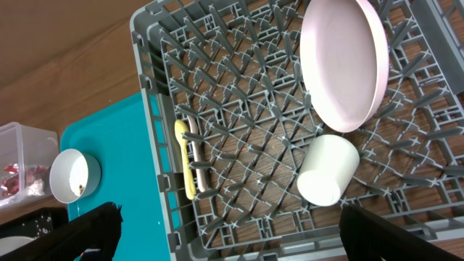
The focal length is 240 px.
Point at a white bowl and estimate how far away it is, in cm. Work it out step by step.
Pixel: (75, 165)
Edges: (75, 149), (75, 200)
Apparent size = 200 − 149 = 51 px
Actual size ≈ 11.9 cm
Distance from the camera = focal length × actual size ÷ apparent size = 240 × 11.9 ÷ 51 = 56.0 cm
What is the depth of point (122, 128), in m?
0.555
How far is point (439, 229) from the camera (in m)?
0.276
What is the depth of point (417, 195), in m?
0.354
